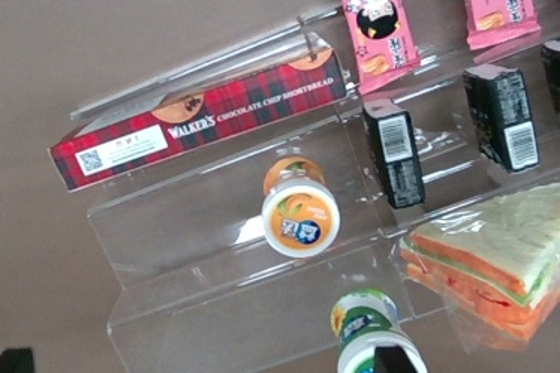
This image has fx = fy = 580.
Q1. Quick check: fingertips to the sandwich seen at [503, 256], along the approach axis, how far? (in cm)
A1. ~18.3 cm

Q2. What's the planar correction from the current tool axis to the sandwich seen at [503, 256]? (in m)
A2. 0.161 m to the right, 0.031 m down

